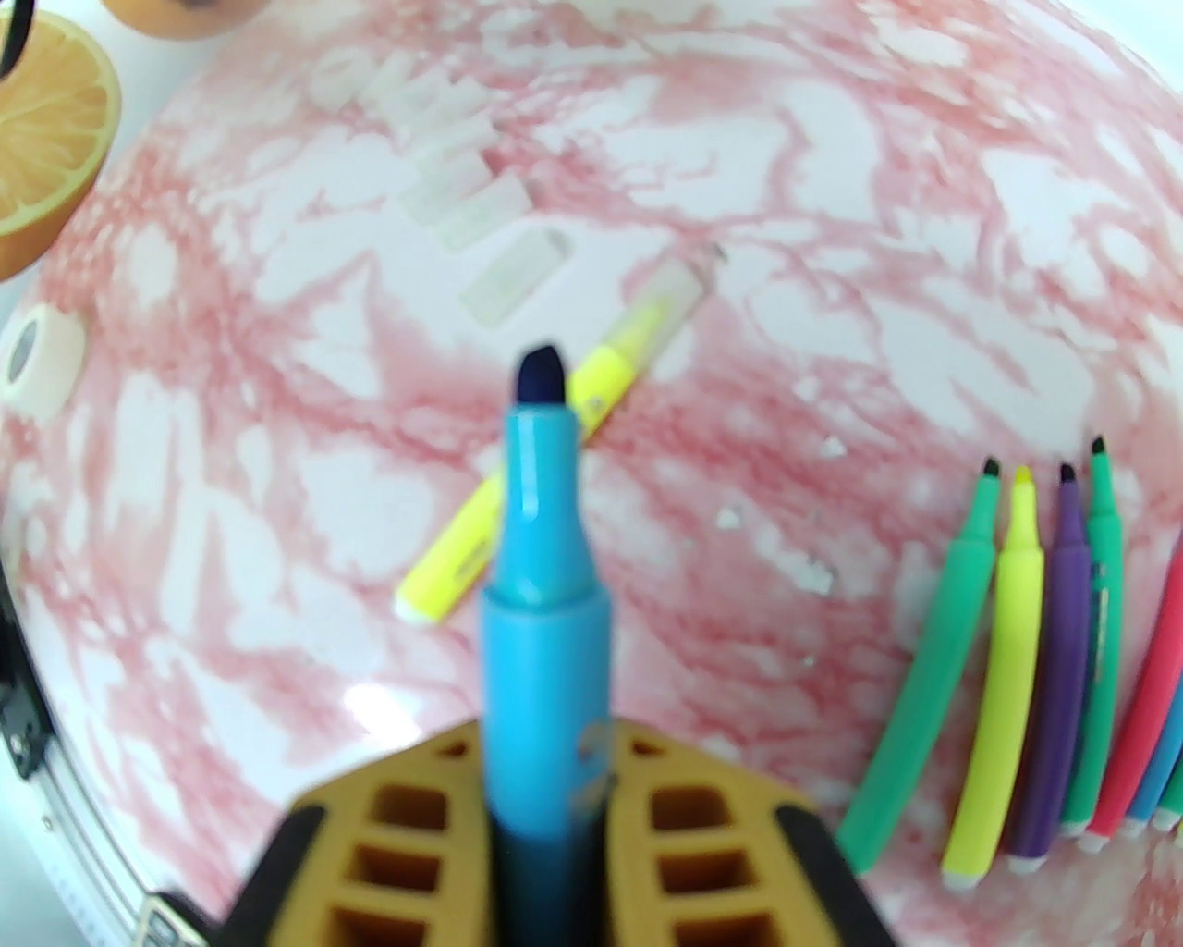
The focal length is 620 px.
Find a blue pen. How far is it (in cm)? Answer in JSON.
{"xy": [543, 609], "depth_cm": 5.8}
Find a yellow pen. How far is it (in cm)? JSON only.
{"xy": [995, 755], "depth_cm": 11.1}
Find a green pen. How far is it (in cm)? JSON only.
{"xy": [946, 636], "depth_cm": 12.8}
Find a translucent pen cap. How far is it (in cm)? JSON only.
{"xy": [667, 297], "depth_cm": 18.2}
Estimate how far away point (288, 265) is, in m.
0.24
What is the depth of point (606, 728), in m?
0.06
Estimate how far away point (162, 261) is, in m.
0.28
